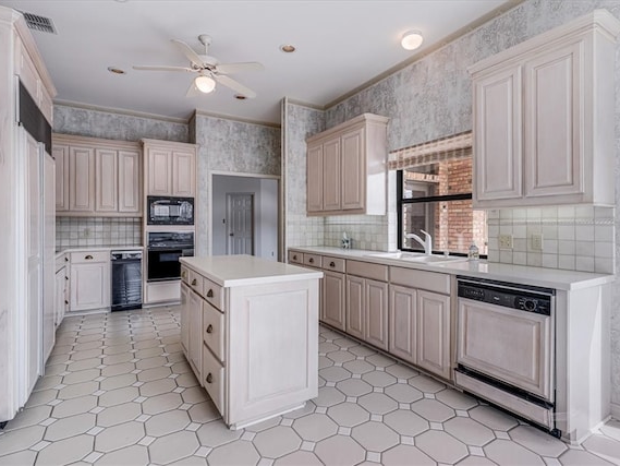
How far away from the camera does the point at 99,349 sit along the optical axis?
3.22 metres

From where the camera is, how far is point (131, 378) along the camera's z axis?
2.64 metres

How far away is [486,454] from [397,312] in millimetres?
1224

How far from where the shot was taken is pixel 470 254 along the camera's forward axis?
2.90 metres

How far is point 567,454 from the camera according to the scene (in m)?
1.77

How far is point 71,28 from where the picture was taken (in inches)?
117

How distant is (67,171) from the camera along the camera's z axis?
4423mm

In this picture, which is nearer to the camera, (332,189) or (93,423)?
(93,423)

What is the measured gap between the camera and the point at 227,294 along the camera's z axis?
1.94m

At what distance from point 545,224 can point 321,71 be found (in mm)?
2684

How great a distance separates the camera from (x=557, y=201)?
205cm

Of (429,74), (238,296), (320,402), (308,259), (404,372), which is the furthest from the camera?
(308,259)

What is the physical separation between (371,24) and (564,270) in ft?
7.87

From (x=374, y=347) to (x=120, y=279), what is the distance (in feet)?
11.2

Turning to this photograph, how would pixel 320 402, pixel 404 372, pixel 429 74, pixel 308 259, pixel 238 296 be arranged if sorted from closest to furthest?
pixel 238 296 → pixel 320 402 → pixel 404 372 → pixel 429 74 → pixel 308 259

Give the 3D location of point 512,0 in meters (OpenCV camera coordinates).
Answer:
(1.50, -1.72, 2.56)

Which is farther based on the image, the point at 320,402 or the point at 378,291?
the point at 378,291

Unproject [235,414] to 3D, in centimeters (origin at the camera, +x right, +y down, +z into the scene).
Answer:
(-42, 103, 195)

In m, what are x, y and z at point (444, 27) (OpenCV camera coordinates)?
(1.14, -1.74, 2.93)

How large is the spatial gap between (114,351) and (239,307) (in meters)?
1.97

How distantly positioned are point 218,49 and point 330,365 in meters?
3.12

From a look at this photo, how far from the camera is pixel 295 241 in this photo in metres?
4.70

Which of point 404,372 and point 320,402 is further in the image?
point 404,372
